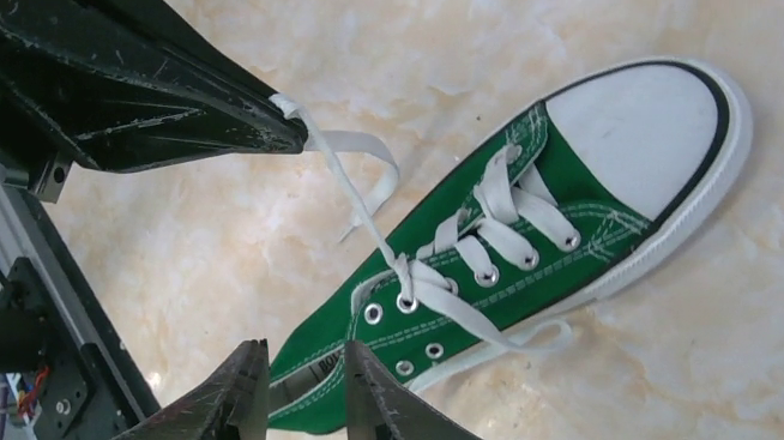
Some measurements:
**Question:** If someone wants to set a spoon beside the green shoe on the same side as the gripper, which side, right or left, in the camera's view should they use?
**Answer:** left

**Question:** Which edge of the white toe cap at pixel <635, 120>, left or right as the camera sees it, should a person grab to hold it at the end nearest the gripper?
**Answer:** left

